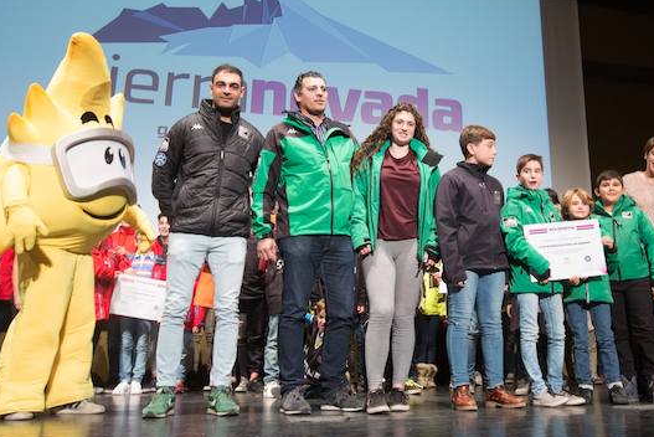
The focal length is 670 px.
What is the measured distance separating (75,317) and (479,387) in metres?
3.63

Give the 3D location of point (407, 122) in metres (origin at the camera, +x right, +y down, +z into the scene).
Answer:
(0.44, -0.52, 3.62)

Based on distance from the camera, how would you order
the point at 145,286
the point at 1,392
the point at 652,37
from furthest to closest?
1. the point at 652,37
2. the point at 145,286
3. the point at 1,392

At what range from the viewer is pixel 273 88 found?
6.62 m

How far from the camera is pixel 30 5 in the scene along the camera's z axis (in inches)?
254

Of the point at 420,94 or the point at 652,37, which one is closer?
the point at 420,94

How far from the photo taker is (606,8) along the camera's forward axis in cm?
882

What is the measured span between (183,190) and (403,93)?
12.8 ft

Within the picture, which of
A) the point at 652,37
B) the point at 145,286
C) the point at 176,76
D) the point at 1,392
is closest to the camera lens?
the point at 1,392

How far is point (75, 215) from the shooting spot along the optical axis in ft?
11.1

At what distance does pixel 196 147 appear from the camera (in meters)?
3.50

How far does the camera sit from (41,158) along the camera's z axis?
3.40m

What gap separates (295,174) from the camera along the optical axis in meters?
3.44

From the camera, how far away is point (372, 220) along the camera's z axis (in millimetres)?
3540

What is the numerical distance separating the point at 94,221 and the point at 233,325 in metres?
0.84

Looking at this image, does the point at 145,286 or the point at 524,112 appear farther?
the point at 524,112

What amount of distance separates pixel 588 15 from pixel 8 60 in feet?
22.9

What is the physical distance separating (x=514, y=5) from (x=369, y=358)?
552cm

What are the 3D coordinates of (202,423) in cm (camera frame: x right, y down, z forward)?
(-51, 87, 303)

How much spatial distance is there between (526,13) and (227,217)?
18.2ft

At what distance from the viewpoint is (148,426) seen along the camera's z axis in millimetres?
3000

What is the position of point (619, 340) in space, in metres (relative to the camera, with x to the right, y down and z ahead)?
(1.79, 0.75, 4.01)
